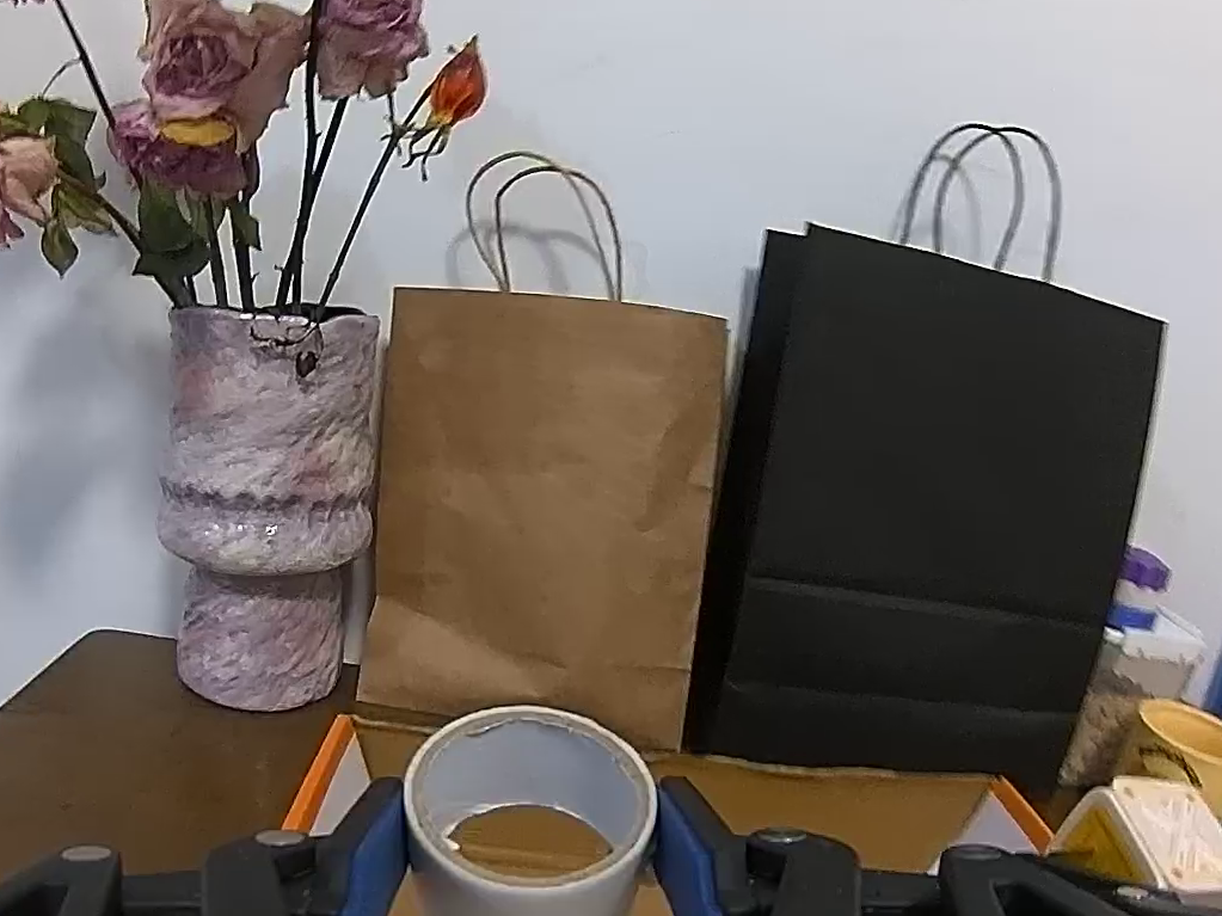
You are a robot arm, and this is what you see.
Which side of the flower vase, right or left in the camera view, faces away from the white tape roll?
Left
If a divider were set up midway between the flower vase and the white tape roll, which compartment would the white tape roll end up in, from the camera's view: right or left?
Right
